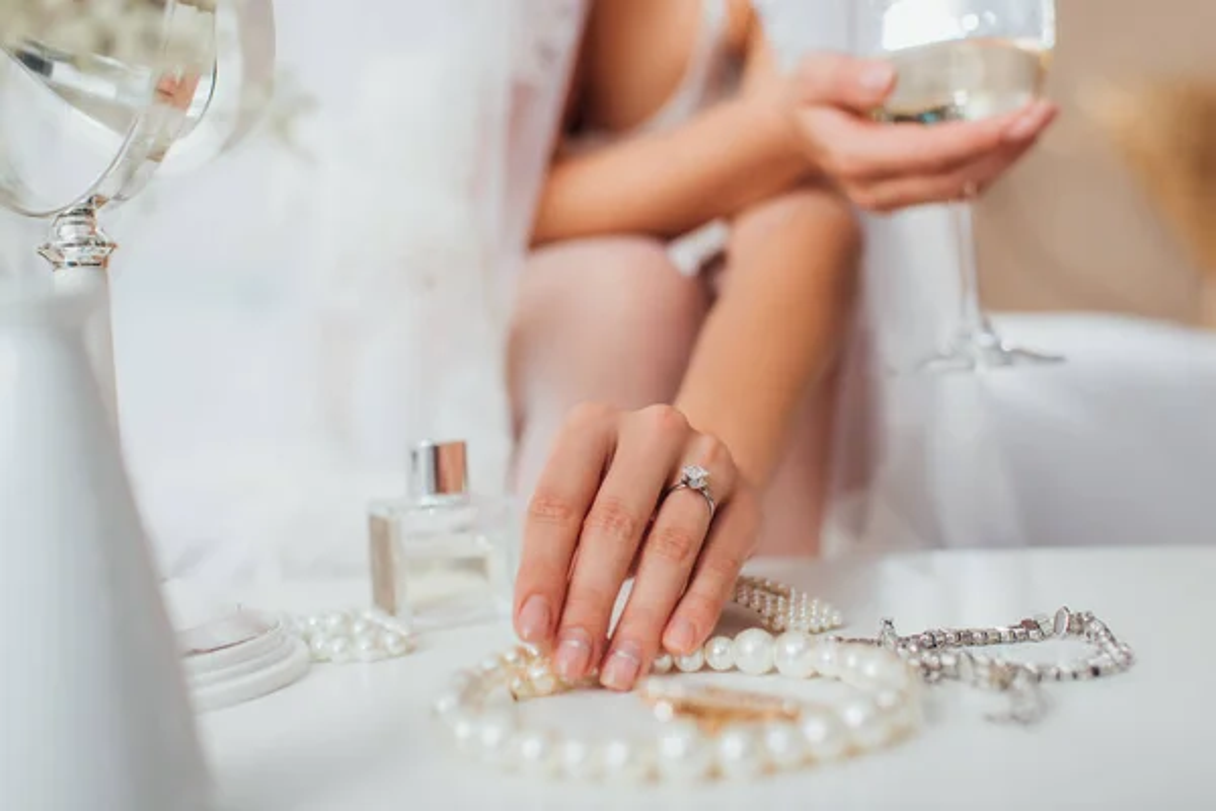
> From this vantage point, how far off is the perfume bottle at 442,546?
79 centimeters
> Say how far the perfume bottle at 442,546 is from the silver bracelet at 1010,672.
28 centimeters
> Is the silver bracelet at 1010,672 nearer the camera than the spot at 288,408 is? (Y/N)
Y
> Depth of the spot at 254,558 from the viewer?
105 centimeters
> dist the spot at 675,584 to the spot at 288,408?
53 centimeters
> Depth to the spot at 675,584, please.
66 centimeters
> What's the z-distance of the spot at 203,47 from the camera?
65 centimeters
